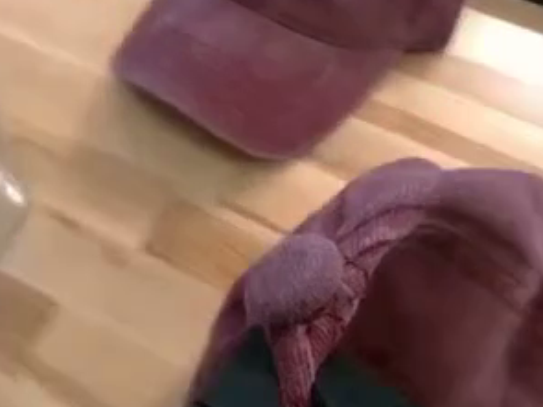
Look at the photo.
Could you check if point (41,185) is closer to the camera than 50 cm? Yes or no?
yes
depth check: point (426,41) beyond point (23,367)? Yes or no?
yes
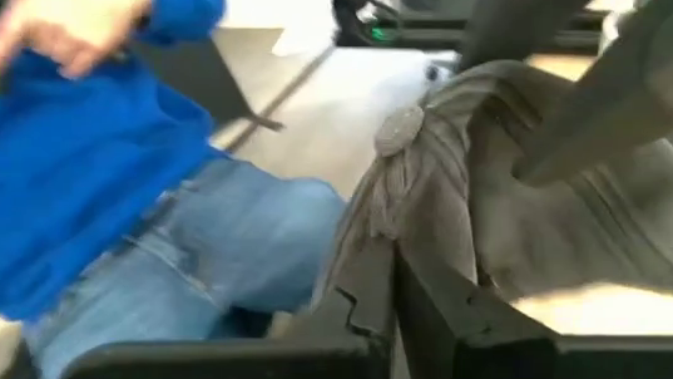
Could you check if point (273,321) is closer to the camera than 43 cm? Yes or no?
no
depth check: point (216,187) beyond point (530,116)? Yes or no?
yes
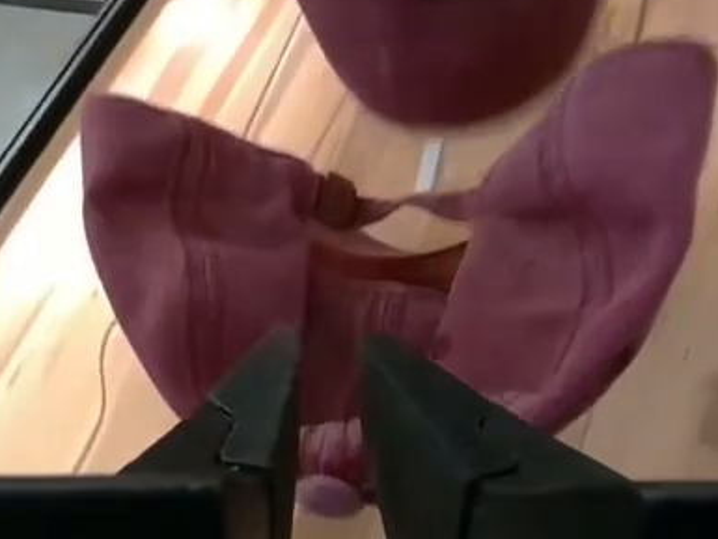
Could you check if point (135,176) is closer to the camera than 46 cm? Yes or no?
yes
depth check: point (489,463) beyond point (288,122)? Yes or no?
no
